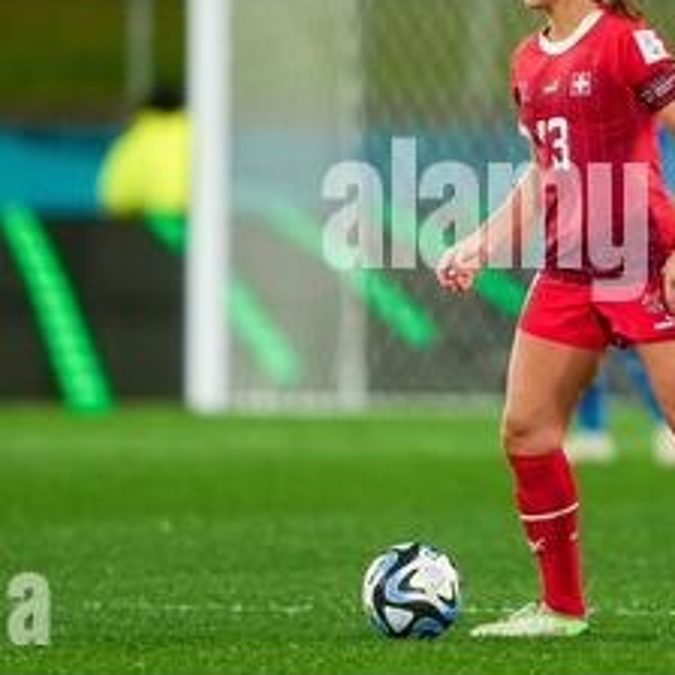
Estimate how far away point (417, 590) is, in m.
8.89
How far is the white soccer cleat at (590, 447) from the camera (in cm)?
1599.6
